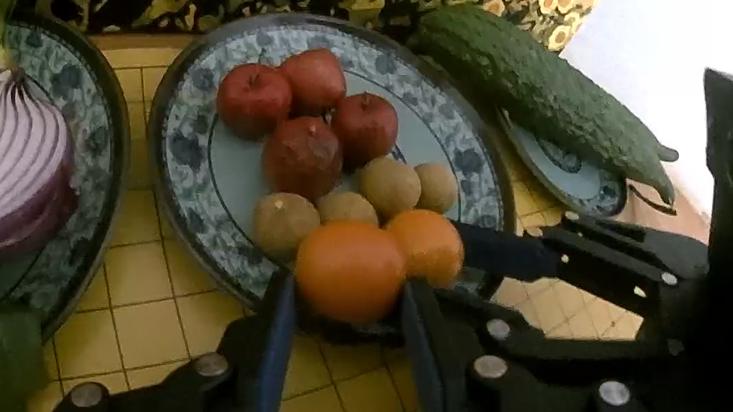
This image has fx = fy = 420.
Is the width of the orange at (349, 269) smaller than 0.02 m? Return a boolean. Answer: false
The orange at (349, 269): which way does the cut red onion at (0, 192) have to move to get there, right or left? Answer: right
quick one: in the image, would the cut red onion go down or up to get to the orange at (349, 269)? Answer: down
